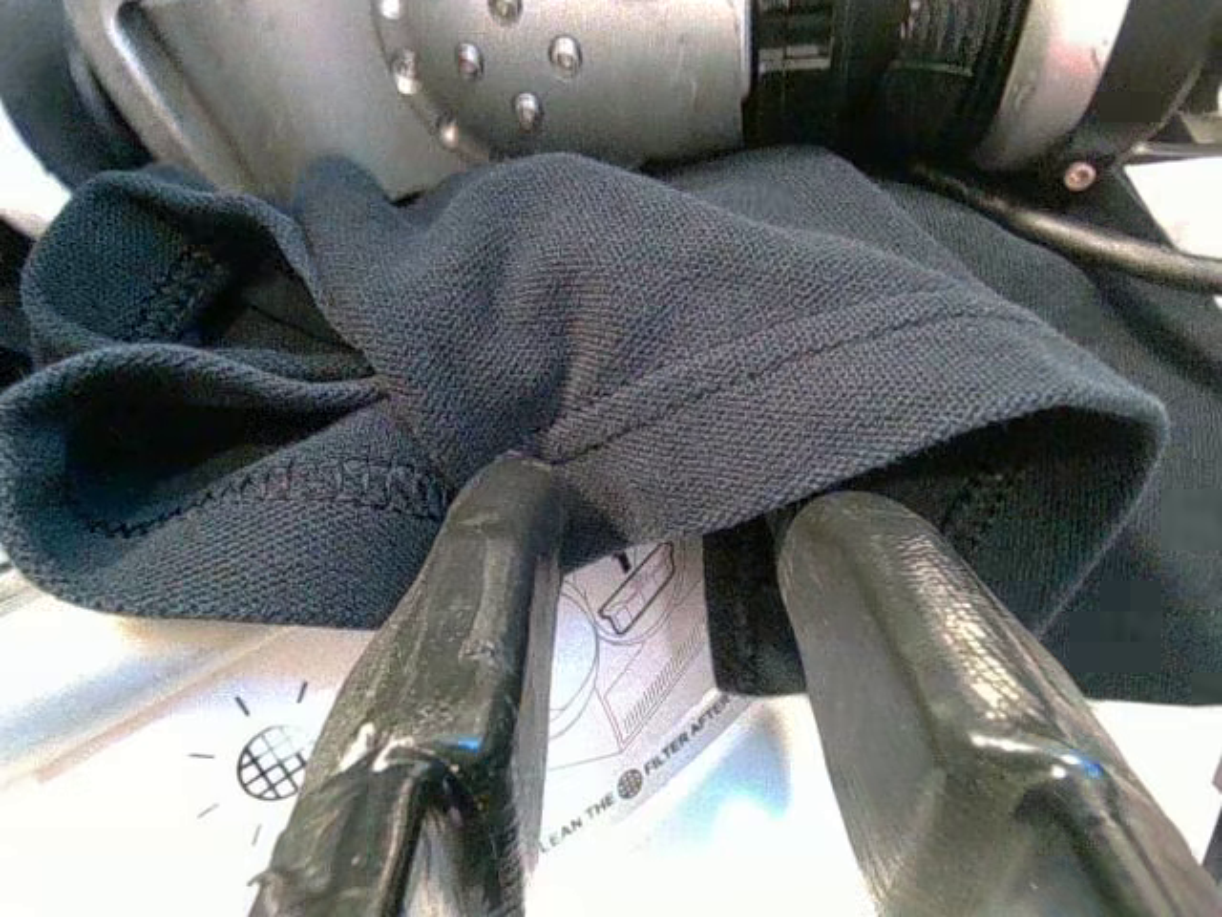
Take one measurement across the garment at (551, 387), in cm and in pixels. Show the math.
Actual size ≈ 12.8 cm
Edge pixels: (22, 383), (1146, 392)
Size in pixels = √((1146 - 22)² + (392 - 383)²) = 1124 px
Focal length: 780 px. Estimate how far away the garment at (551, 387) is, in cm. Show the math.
Distance = focal length × actual size / size in pixels = 780 × 12.8 / 1124 = 8.9 cm
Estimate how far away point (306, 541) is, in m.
0.096
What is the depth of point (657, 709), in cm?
16.5
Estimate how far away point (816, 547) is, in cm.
8.2
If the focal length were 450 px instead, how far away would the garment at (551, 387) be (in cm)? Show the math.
Distance = focal length × actual size / size in pixels = 450 × 12.8 / 1124 = 5.1 cm
